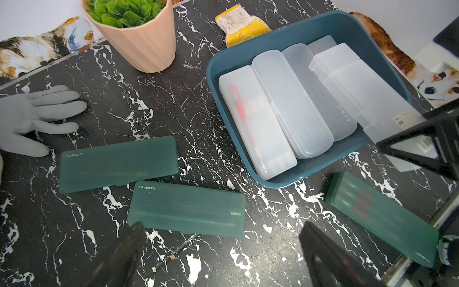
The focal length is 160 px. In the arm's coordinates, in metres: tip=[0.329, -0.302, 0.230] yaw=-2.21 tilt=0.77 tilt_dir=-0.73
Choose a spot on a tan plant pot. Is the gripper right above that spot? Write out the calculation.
Tan plant pot: at (145, 43)
Where the gripper would land: (214, 205)
Offset right in the image ≈ -0.119 m
Offset up in the image ≈ 0.239 m
Image right, in the arm's axes = (cos(yaw), sin(yaw)) = (cos(-2.21), sin(-2.21)) = (-0.597, -0.803)
Image up, in the arm's axes = (-sin(yaw), cos(yaw)) = (0.803, -0.597)
Move = offset right × image right + offset up × image up = -0.119 × (-0.597, -0.803) + 0.239 × (0.803, -0.597) = (0.263, -0.047) m
New position = tip + move = (0.329, -0.302) + (0.263, -0.047) = (0.592, -0.349) m
Length of the move = √(0.263² + (-0.047)²) = 0.267 m
Lined up (within 0.02 m)? 0.267 ≥ 0.02, so no
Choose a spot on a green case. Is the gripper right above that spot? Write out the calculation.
Green case: at (117, 164)
Where the gripper would land: (214, 205)
Offset right in the image ≈ -0.172 m
Offset up in the image ≈ 0.064 m
Image right, in the arm's axes = (cos(yaw), sin(yaw)) = (cos(-2.21), sin(-2.21)) = (-0.597, -0.803)
Image up, in the arm's axes = (-sin(yaw), cos(yaw)) = (0.803, -0.597)
Move = offset right × image right + offset up × image up = -0.172 × (-0.597, -0.803) + 0.064 × (0.803, -0.597) = (0.154, 0.100) m
New position = tip + move = (0.329, -0.302) + (0.154, 0.100) = (0.483, -0.202) m
Length of the move = √(0.154² + 0.100²) = 0.184 m
Lined up (within 0.02 m)? 0.184 ≥ 0.02, so no
